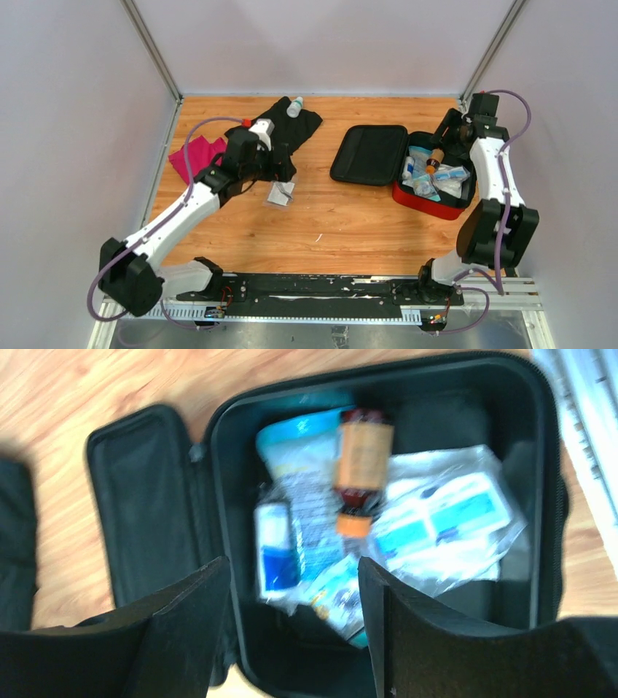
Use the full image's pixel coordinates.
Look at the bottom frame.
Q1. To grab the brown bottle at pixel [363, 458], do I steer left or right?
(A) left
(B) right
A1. (B)

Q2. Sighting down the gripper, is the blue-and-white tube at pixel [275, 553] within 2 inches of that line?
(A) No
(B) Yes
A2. (A)

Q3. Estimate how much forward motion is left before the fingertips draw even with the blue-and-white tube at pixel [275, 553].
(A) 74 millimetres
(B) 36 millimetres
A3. (A)

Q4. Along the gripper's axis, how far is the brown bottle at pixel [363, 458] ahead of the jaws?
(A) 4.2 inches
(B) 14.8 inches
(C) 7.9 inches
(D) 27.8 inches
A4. (A)

